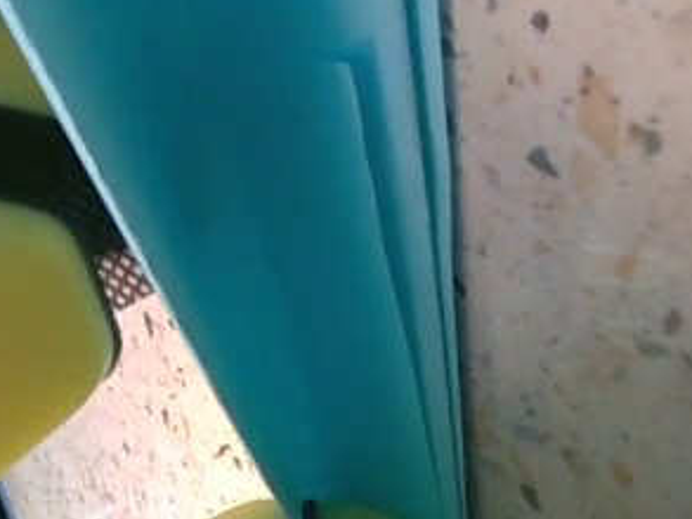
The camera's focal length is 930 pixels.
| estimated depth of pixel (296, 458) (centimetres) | 8.7 |
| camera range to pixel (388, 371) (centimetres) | 8.0 |
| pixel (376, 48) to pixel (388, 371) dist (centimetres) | 2.8 |
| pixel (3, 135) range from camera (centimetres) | 8.3 |
